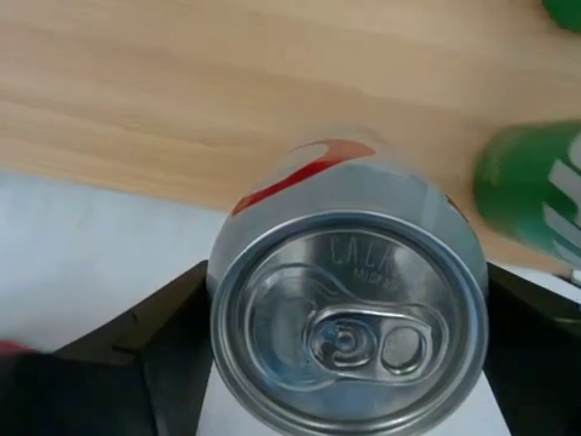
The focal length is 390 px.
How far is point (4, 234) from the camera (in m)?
0.263
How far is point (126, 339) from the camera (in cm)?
6.4
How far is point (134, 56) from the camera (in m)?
0.201
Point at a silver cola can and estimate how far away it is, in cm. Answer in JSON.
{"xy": [349, 271], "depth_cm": 7.9}
